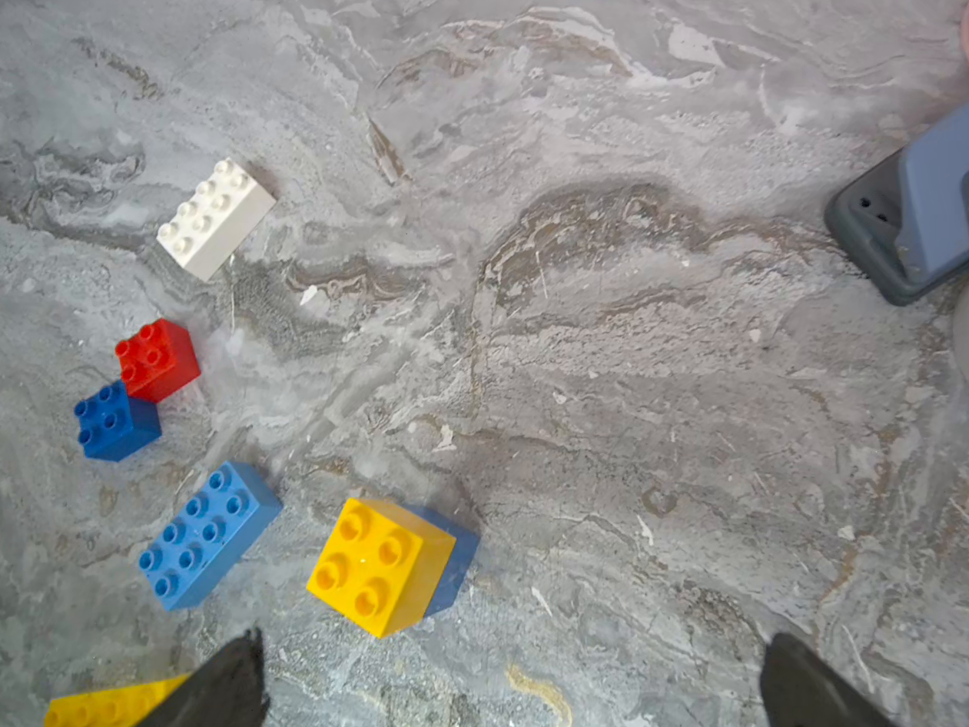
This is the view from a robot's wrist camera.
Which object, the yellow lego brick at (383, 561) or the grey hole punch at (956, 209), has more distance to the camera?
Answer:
grey hole punch
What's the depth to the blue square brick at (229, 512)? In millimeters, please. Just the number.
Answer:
254
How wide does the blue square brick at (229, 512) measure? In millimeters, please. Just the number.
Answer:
36
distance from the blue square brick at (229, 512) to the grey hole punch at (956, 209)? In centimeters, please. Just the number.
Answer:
34.4
